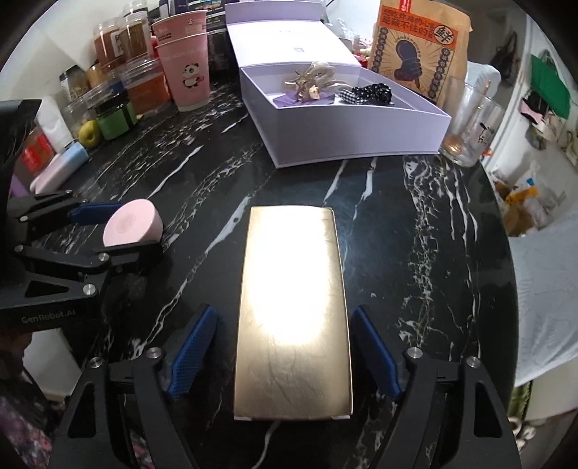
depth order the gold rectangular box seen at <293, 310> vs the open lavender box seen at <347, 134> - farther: open lavender box
